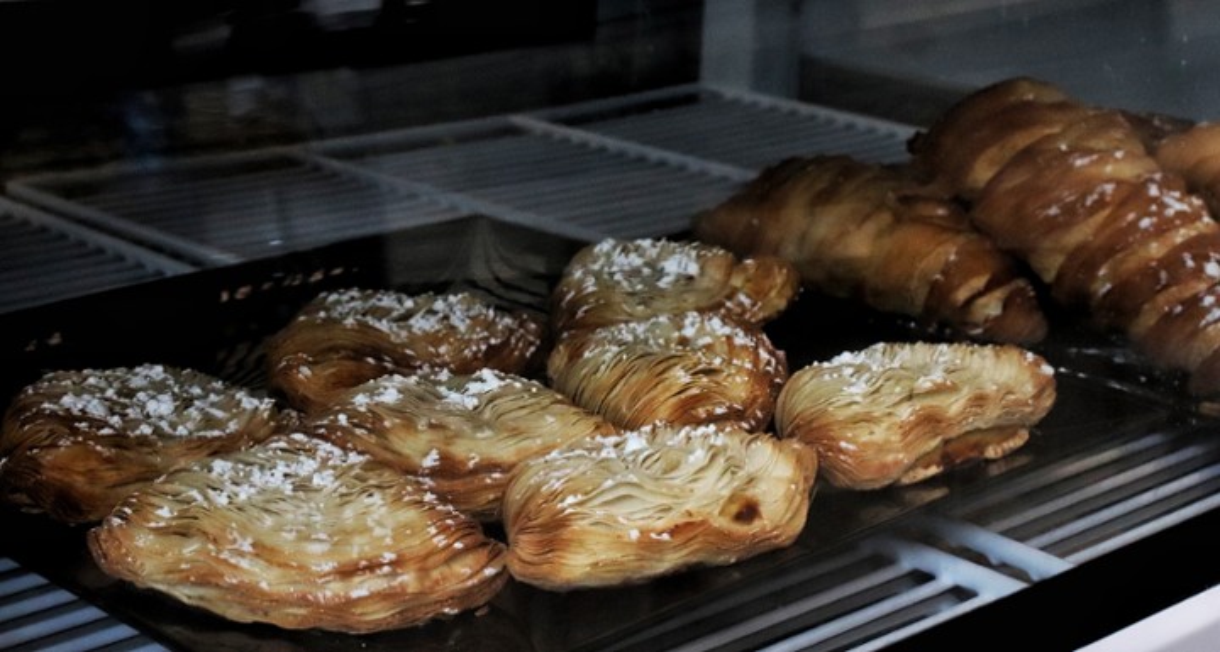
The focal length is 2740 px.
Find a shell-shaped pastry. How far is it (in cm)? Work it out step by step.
Pixel: (302, 542)
Endpoints: (88, 532), (502, 559)
Apparent size = √((502 − 88)² + (559 − 532)²) = 415 px
Actual size ≈ 11.3 cm
Depth = focal length × actual size ÷ apparent size = 2740 × 11.3 ÷ 415 = 74.6 cm
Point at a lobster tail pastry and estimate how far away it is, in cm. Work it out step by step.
Pixel: (880, 244)
Endpoints: (737, 193), (1042, 315)
Apparent size = √((1042 − 737)² + (315 − 193)²) = 328 px
Actual size ≈ 12.2 cm
Depth = focal length × actual size ÷ apparent size = 2740 × 12.2 ÷ 328 = 101.9 cm
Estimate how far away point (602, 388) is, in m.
0.86
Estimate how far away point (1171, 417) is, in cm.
92.2
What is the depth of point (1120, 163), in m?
1.01
